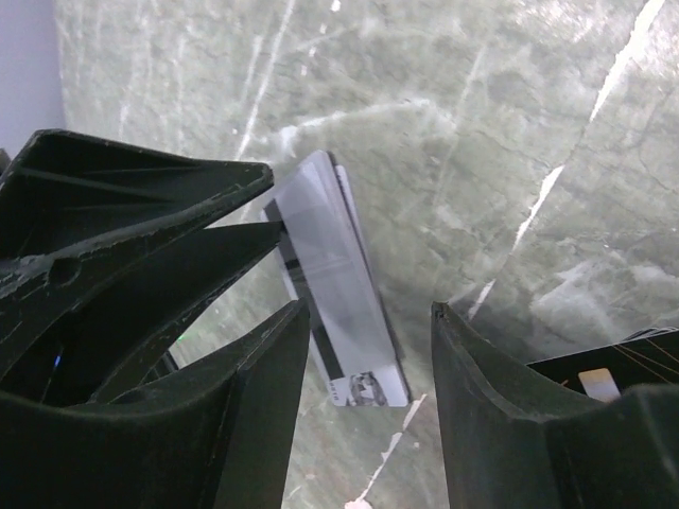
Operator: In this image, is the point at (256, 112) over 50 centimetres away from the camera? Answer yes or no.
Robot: no
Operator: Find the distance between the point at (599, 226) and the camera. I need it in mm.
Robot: 107 millimetres
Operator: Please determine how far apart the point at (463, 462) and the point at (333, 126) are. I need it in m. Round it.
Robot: 0.13 metres
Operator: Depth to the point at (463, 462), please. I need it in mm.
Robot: 81 millimetres
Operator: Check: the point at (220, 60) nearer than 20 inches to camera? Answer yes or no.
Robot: yes
